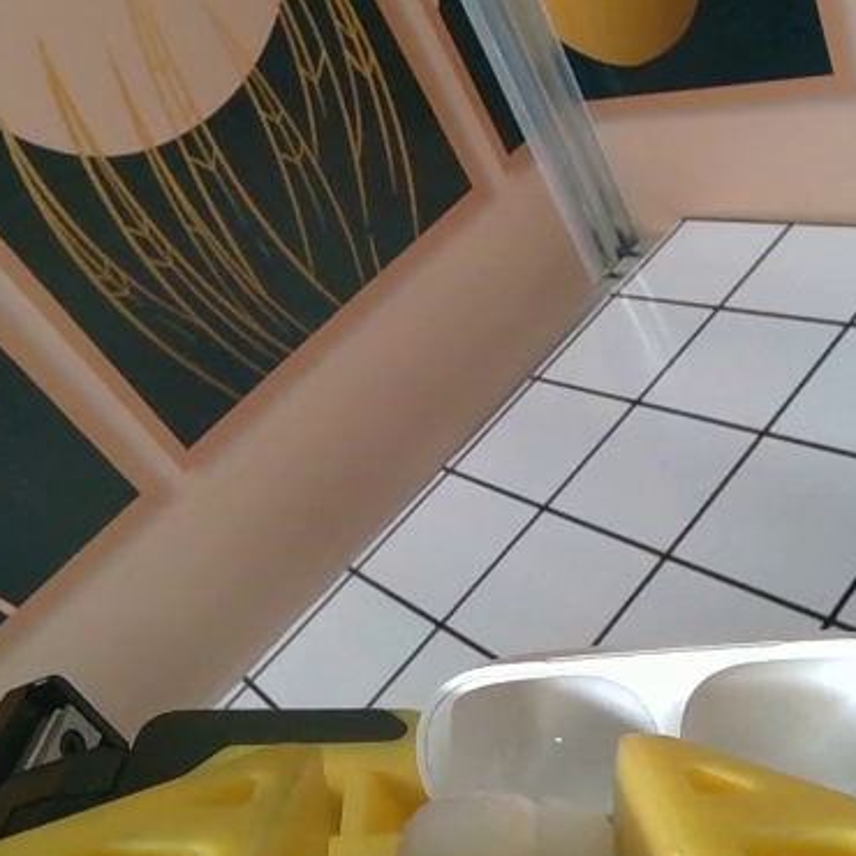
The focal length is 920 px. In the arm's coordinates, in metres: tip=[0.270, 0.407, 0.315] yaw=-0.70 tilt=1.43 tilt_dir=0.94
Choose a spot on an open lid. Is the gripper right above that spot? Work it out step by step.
Open lid: at (729, 725)
Going straight down, the gripper lands: below the picture
Error right in the picture ≈ 0.025 m
Error up in the picture ≈ 0.009 m
Picture right, in the arm's axes = (cos(yaw), sin(yaw)) = (cos(-0.70), sin(-0.70)) = (0.765, -0.644)
Picture up, in the arm's axes = (-sin(yaw), cos(yaw)) = (0.644, 0.765)
Move = error right · picture right + error up · picture up = 0.025 · (0.765, -0.644) + 0.009 · (0.644, 0.765) = (0.025, -0.009) m
New position = tip + move = (0.270, 0.407) + (0.025, -0.009) = (0.295, 0.398) m
Distance to move = √(0.025² + (-0.009)²) = 0.027 m
Lined up (within 0.02 m)? 0.027 ≥ 0.02, so no
